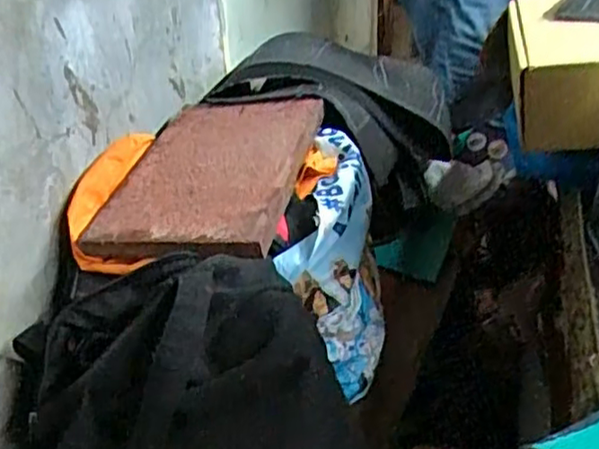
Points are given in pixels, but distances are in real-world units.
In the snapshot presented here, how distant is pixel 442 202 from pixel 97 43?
1.618 feet

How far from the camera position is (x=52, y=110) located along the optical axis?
61.2 cm

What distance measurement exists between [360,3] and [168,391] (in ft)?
4.86

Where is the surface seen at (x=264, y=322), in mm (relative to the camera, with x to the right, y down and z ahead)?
(-26, 73, 493)

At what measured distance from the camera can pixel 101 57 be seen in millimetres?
658

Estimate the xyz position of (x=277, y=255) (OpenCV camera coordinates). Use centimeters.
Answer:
(-2.0, 2.8, 60.3)

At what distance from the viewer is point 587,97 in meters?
0.52

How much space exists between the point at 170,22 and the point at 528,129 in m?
0.46

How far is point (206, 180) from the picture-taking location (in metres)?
0.65

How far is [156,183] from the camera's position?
681 millimetres

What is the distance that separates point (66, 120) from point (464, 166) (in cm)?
54.2

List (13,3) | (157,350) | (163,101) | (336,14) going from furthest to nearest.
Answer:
(336,14), (163,101), (13,3), (157,350)

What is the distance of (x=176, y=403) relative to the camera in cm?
50.3

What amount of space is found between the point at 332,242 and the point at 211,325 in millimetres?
161

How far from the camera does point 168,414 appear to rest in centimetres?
50.6

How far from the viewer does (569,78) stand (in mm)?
511

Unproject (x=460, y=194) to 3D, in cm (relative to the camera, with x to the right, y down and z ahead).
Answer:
(21.9, -4.1, 91.8)

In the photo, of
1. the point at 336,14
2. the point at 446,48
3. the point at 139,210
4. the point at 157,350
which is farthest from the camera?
the point at 336,14

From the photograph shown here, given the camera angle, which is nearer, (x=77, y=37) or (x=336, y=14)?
(x=77, y=37)

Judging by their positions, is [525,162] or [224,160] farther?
[224,160]

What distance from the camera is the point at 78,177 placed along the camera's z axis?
0.66 meters

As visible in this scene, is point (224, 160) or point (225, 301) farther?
point (224, 160)

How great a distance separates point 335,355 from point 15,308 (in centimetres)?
29.7
